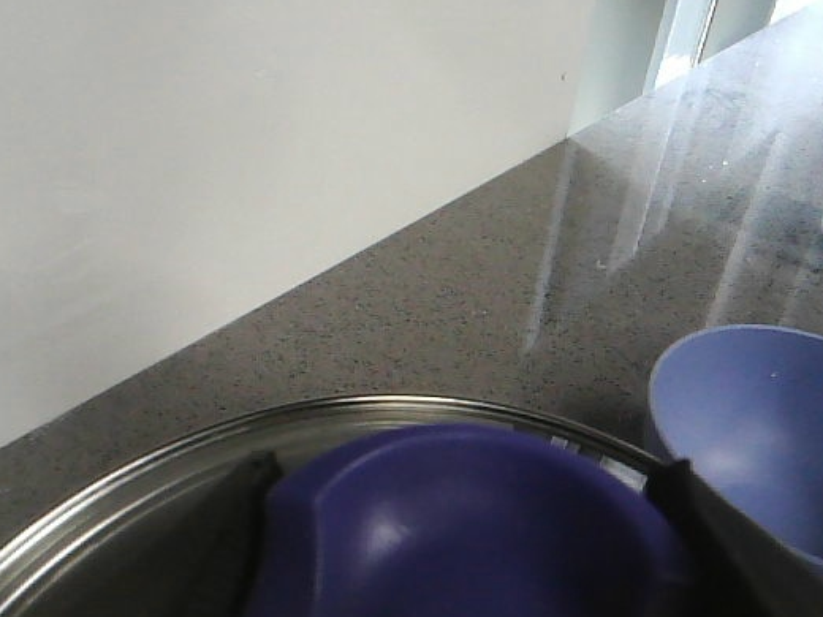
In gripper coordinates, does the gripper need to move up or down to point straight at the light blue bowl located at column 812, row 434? down
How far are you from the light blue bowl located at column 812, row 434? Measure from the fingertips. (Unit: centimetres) about 32.5cm
